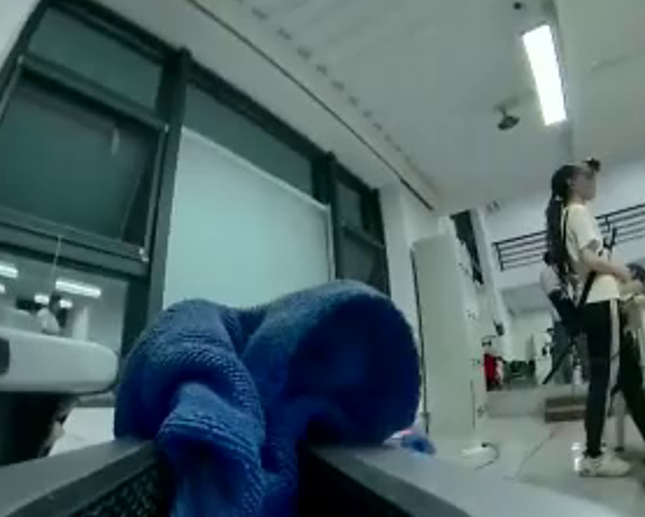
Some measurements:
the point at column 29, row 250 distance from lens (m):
1.08
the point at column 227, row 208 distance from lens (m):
2.14
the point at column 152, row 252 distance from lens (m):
1.49
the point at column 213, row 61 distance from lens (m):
2.17
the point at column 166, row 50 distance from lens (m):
1.96
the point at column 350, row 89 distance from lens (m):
2.89
